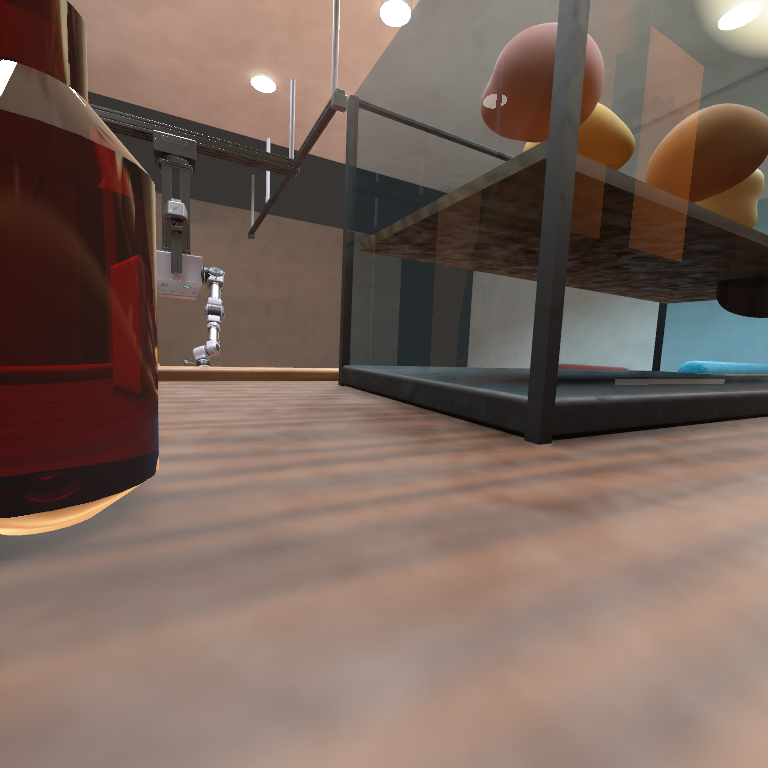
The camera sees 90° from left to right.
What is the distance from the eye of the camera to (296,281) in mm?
9979

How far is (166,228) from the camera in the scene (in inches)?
89.80

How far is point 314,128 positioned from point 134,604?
254.7 centimetres

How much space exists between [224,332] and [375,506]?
32.682ft

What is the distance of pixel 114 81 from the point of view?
425.4 centimetres

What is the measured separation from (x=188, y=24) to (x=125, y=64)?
1.088 meters

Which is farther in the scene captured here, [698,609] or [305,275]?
[305,275]

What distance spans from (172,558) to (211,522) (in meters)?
0.035

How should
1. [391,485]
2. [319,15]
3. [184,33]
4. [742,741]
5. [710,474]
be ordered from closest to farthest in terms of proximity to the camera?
[742,741] < [391,485] < [710,474] < [319,15] < [184,33]

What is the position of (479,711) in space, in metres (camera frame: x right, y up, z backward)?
(0.026, -0.088, -0.103)

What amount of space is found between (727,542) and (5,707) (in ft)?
0.994

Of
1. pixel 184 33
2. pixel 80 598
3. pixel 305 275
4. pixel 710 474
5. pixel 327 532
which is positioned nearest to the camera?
pixel 80 598

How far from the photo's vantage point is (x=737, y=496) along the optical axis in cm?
27.7

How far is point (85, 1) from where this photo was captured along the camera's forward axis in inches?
127.90

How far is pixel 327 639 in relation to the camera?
0.125m

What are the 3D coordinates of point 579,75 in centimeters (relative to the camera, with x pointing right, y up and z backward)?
(19.5, 30.7, -37.8)

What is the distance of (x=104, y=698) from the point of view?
4.00 inches

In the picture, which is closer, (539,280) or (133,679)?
(133,679)

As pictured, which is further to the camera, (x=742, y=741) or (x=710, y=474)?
(x=710, y=474)

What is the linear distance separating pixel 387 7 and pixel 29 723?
14.413 feet

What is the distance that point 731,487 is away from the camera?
0.296 m

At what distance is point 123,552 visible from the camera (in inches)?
6.72

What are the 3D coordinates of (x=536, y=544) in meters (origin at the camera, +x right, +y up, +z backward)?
(0.078, -0.082, -0.194)
